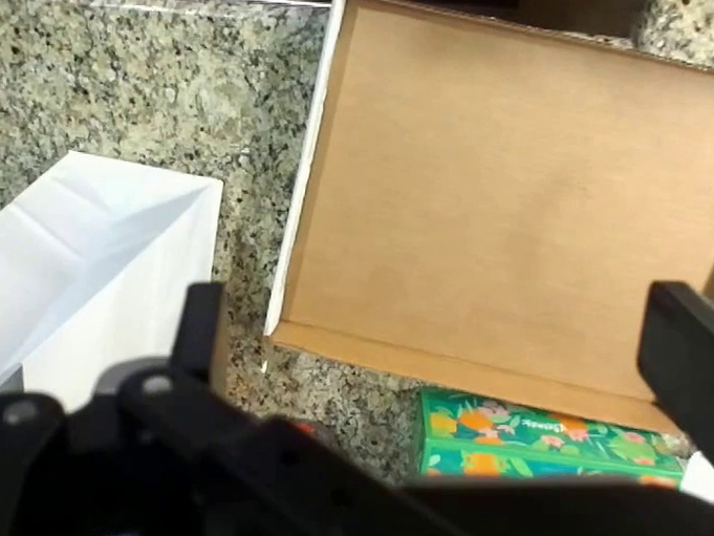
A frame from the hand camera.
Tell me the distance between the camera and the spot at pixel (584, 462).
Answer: Roughly 27.7 in from the viewpoint.
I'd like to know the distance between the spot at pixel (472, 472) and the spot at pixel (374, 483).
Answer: Somewhere around 25.5 in.
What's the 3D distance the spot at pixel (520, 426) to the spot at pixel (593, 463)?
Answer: roughly 2.7 in
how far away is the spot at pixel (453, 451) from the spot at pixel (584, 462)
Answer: Just about 4.5 in.
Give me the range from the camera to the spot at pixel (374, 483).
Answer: It's about 3.4 in away.
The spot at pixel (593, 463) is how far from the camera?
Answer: The depth is 27.7 in.
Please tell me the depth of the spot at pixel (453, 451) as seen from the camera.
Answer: 27.5 in or so.
